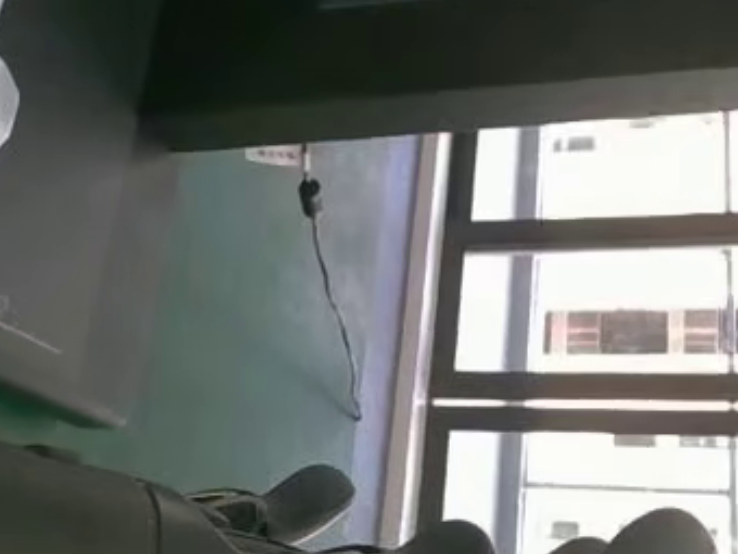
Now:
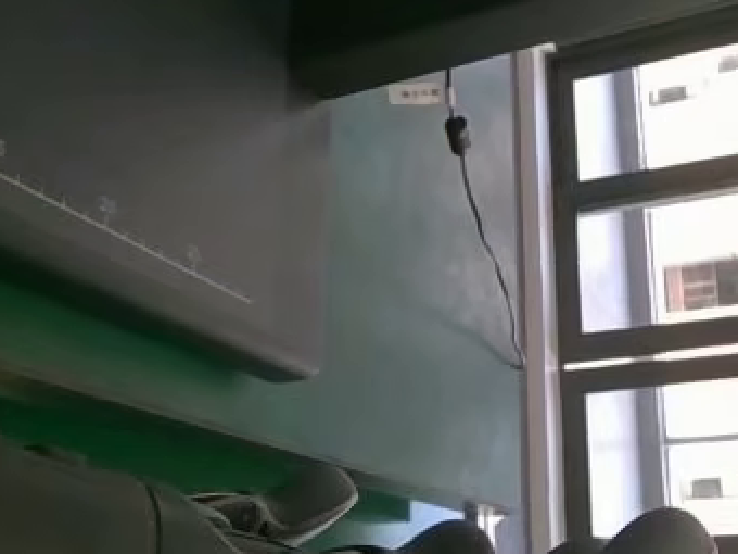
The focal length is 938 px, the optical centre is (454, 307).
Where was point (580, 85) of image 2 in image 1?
[491, 125]
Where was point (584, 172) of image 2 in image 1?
[478, 213]
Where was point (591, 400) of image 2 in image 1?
[455, 438]
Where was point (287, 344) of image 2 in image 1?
[101, 394]
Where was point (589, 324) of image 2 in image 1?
[463, 363]
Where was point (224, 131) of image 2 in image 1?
[58, 181]
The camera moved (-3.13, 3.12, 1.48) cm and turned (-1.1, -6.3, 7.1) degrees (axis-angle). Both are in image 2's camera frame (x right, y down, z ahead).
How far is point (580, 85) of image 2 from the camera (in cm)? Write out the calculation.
In image 1: (491, 125)
Lens distortion: small
With the camera's turn undone = (491, 125) rotated by (1.1, 6.3, -7.1) degrees = (571, 95)
Parallax in y = 95 - 85 = 10 px
Pixels from centre = 95 - 307 = -212 px
Depth = (focal length · move down - pixels from centre · move ahead) / parallax = (938 · 3.12 - (-212) · 1.48) / 10 = (2926.56 - (-313.76)) / 10 = 3240.32 / 10 = 324.0 cm
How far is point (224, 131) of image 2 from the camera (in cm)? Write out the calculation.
In image 1: (58, 181)
Lens distortion: small
With the camera's turn undone = (58, 181) rotated by (1.1, 6.3, -7.1) degrees = (161, 210)
Parallax in y = 210 - 131 = 79 px
Pixels from centre = 210 - 307 = -97 px
Depth = (focal length · move down - pixels from centre · move ahead) / parallax = (938 · 3.12 - (-97) · 1.48) / 79 = (2926.56 - (-143.56)) / 79 = 3070.12 / 79 = 38.9 cm
